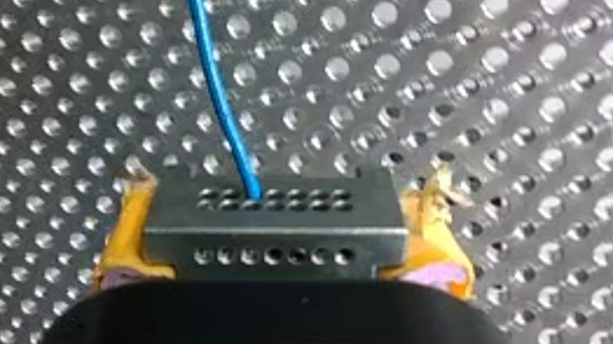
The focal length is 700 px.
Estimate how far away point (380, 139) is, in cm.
28.7
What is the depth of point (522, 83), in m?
0.263
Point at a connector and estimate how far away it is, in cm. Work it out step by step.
Position in the image: (270, 239)
Endpoints: (136, 229), (403, 223)
Size in the image = √((403 - 136)² + (229 - 223)²) = 267 px
Physical size ≈ 4.5 cm
Distance = focal length × physical size / size in the image = 700 × 4.5 / 267 = 11.8 cm
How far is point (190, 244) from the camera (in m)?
0.118
